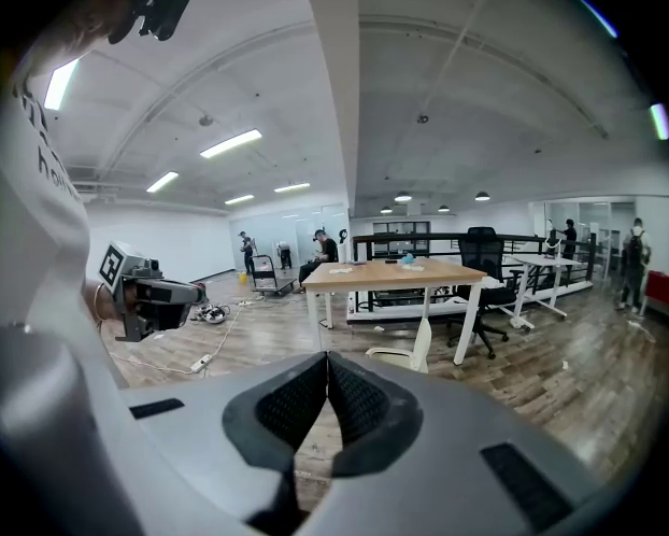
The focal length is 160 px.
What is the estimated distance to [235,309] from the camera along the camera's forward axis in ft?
7.957

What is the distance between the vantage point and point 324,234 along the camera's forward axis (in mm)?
3087

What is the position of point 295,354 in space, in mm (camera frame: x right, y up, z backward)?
(-360, -801, -1367)

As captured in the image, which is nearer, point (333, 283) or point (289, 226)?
point (333, 283)

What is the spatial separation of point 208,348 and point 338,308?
1740mm

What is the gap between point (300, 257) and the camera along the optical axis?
18.684 feet

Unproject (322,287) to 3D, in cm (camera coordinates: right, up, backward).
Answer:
(-7.4, -11.9, -96.0)

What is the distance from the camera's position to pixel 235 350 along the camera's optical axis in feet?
4.549

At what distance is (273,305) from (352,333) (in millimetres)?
1492

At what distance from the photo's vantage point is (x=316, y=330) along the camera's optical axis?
1024 mm

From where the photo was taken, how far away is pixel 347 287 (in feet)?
3.117

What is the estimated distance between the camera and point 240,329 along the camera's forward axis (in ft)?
5.861

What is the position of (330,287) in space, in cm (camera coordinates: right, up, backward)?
(-2.2, -11.8, -95.7)

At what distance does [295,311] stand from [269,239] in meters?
4.230

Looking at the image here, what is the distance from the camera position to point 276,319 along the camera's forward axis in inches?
81.90

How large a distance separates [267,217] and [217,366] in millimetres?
5431

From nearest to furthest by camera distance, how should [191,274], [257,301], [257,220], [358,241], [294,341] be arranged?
[294,341], [358,241], [257,301], [191,274], [257,220]

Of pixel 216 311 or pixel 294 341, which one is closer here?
pixel 294 341

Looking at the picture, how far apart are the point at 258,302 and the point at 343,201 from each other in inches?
169.50

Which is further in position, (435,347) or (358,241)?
(358,241)

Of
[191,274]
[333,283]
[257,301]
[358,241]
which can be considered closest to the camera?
[333,283]

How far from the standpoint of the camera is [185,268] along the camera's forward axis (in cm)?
406.7

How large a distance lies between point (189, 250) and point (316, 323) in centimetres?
574.3
